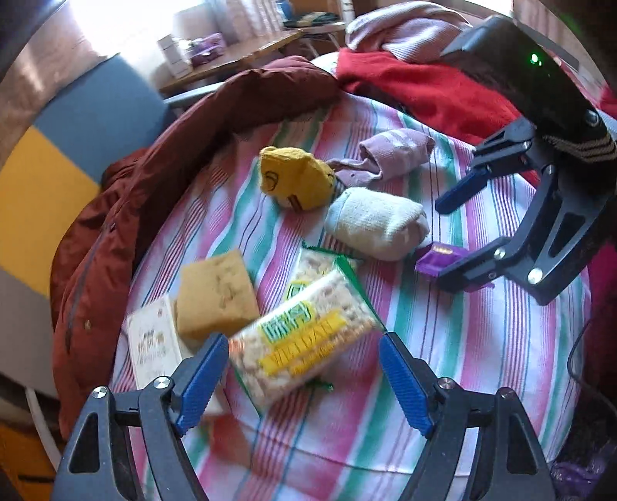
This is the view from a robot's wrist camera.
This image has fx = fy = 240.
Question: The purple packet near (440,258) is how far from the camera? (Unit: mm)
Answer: 134

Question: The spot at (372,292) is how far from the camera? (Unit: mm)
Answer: 183

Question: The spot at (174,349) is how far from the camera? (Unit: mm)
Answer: 141

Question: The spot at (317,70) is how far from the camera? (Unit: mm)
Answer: 262

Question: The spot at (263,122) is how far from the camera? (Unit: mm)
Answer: 303

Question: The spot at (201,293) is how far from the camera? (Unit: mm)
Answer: 168

